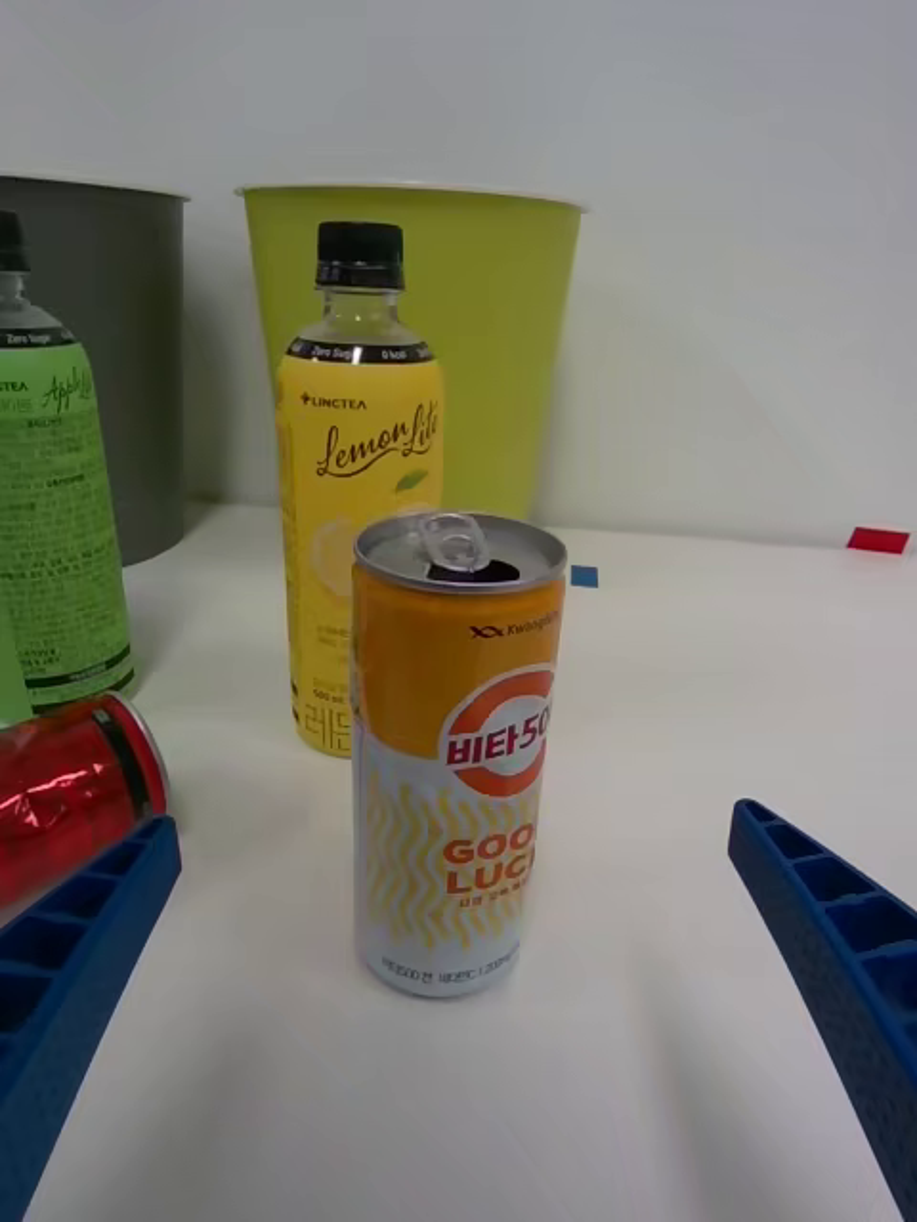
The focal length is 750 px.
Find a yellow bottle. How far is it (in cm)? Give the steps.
Position in the image: (358, 413)
Endpoints: (281, 488), (440, 488)
Apparent size = 440 - 281 = 159 px
True size ~ 5.9 cm
Depth = focal length * true size / apparent size = 750 * 5.9 / 159 = 27.8 cm
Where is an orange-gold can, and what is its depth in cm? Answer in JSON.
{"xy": [453, 646], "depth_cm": 16.4}
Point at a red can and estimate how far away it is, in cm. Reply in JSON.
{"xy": [62, 791], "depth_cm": 22.7}
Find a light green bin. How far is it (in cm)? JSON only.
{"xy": [491, 291], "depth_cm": 39.1}
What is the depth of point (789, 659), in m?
0.42
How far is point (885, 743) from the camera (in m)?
0.35
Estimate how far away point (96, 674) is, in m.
0.33
